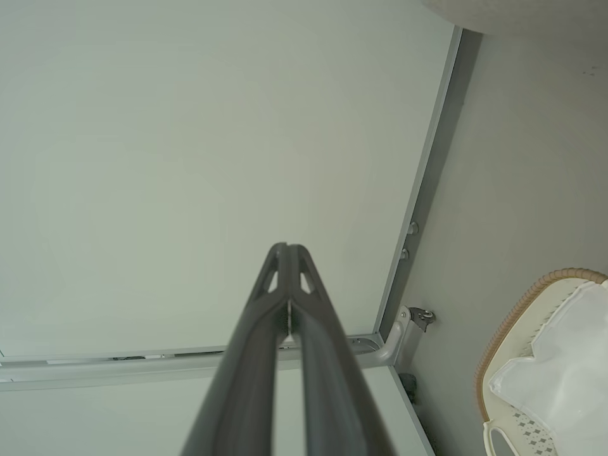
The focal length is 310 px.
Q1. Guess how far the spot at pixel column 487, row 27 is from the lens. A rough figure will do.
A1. 13 inches

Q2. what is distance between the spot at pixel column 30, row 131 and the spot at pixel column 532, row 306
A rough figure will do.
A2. 34 inches

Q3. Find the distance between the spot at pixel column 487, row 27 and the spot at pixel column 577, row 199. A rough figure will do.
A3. 12 inches

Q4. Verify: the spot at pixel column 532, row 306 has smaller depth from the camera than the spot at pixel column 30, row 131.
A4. yes

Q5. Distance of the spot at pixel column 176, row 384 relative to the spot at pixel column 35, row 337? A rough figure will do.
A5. 17 inches

